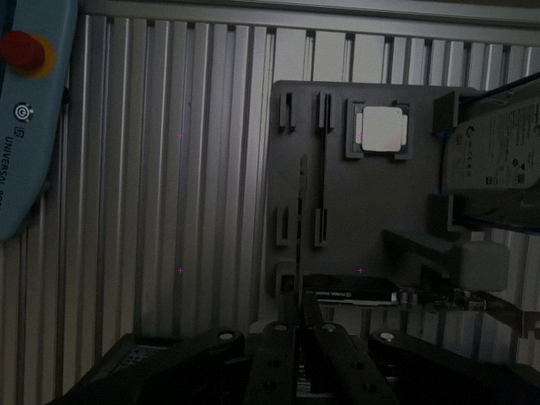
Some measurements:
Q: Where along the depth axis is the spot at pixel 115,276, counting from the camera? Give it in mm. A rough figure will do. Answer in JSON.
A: {"result_mm": 337}
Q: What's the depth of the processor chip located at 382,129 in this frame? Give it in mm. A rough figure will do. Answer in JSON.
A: {"result_mm": 313}
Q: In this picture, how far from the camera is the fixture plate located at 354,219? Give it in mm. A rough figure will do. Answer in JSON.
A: {"result_mm": 330}
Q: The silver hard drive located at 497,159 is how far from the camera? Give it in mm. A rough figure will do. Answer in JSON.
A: {"result_mm": 250}
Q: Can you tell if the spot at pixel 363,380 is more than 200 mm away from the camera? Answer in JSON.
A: {"result": false}
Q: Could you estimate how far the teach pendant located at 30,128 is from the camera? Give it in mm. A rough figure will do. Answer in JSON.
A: {"result_mm": 291}
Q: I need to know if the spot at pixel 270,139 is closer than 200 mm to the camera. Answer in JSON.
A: {"result": false}
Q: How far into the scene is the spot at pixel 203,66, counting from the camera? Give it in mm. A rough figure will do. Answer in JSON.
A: {"result_mm": 330}
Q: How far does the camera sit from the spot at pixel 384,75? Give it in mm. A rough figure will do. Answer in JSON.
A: {"result_mm": 334}
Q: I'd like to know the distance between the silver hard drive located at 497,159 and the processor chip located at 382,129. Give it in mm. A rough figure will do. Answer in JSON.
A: {"result_mm": 100}
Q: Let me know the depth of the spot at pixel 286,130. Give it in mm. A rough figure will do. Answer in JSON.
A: {"result_mm": 327}
